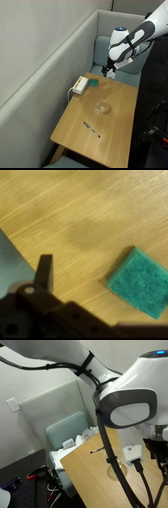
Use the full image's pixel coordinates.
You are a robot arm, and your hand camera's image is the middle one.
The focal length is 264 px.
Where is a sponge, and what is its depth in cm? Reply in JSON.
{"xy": [146, 284], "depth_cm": 34.0}
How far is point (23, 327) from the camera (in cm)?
11.6
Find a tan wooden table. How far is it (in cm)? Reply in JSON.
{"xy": [57, 194], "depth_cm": 31.0}
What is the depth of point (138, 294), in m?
0.345
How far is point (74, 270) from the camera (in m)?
0.343
